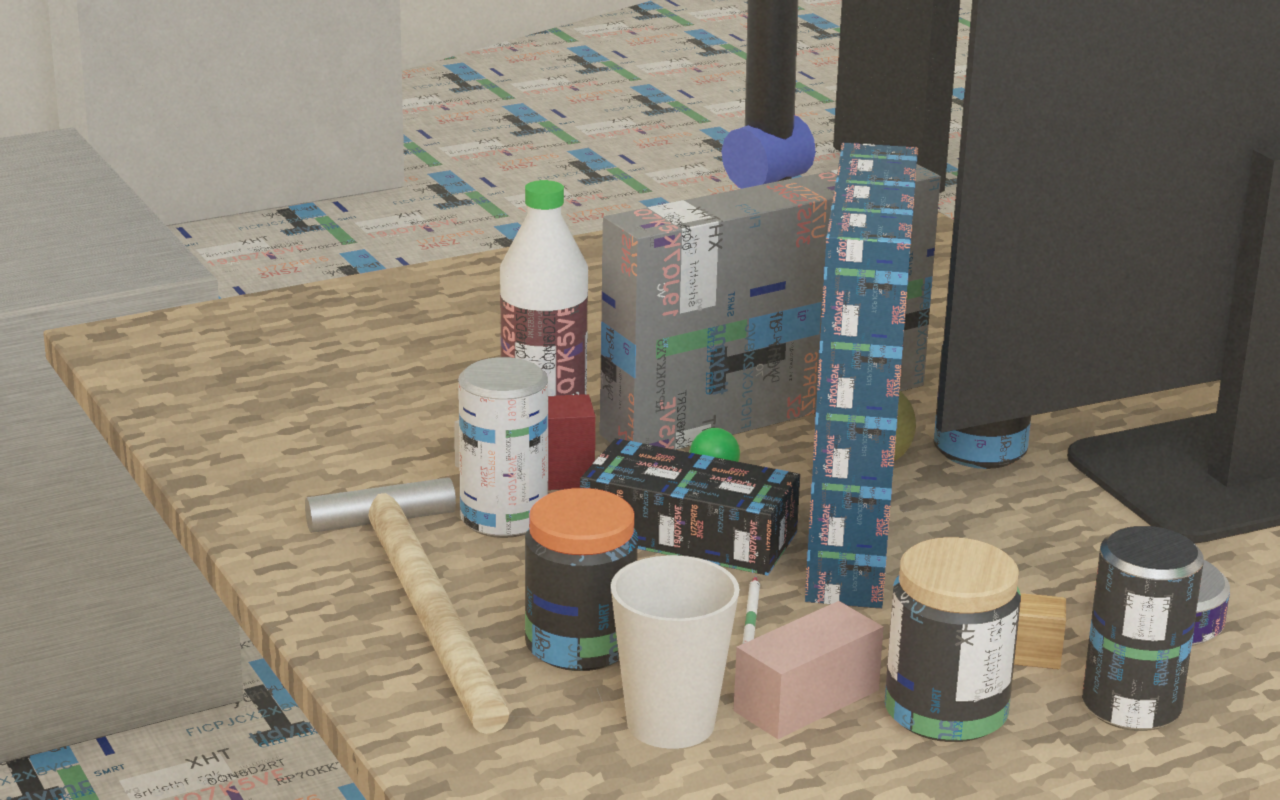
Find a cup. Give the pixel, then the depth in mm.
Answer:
[673, 649], 1483 mm

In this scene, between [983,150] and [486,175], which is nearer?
[983,150]

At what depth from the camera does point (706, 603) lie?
1543 millimetres

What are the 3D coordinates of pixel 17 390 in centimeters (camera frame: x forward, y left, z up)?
(261.5, 68.8, 1.0)

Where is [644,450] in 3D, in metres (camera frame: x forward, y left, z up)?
(1.792, -0.003, -0.038)

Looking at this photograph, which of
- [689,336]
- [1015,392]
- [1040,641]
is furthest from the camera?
[689,336]

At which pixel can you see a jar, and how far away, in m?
[576,576], 1.568 m

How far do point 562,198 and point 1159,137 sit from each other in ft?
1.47

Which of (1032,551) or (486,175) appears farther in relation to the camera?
(486,175)

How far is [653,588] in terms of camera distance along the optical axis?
1.54 metres

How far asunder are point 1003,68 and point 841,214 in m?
0.15

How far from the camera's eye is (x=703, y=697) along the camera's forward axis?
151.2 cm

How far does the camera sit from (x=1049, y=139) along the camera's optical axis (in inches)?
65.79

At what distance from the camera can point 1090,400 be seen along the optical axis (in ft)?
5.87

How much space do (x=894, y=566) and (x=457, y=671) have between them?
361mm

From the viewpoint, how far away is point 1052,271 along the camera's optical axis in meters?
1.72

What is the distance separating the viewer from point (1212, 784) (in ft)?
4.93

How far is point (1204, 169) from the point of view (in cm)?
174.0

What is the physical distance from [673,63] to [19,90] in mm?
1484
